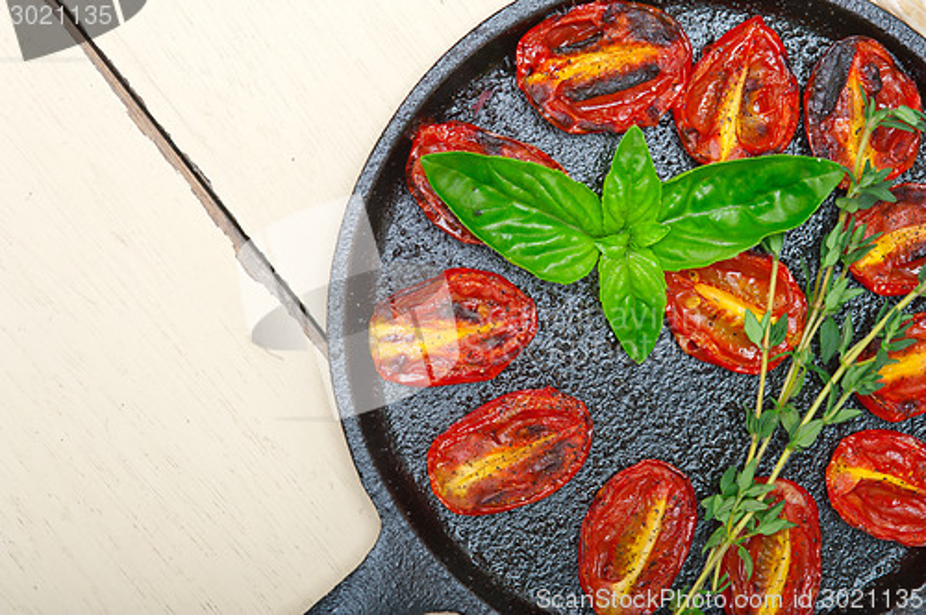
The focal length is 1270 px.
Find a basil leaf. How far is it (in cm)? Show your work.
Location: (739, 206)
Edges: (652, 247), (841, 167)
Apparent span = sqrt((841 - 652)^2 + (247 - 167)^2) = 205 px
True span ≈ 4.9 cm
Depth = focal length * true span / apparent span = 1270 * 4.9 / 205 = 30.4 cm
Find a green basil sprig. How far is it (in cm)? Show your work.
Location: (626, 219)
Edges: (460, 219), (819, 204)
Apparent span = sqrt((819 - 460)^2 + (219 - 204)^2) = 359 px
True span ≈ 8.6 cm
Depth = focal length * true span / apparent span = 1270 * 8.6 / 359 = 30.4 cm
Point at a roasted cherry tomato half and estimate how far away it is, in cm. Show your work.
Location: (450, 328)
Edges: (371, 349), (534, 308)
Apparent span = sqrt((534 - 371)^2 + (349 - 308)^2) = 168 px
True span ≈ 4.2 cm
Depth = focal length * true span / apparent span = 1270 * 4.2 / 168 = 31.8 cm
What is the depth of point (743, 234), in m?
0.301
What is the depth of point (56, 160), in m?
0.335
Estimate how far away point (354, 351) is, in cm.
32.2
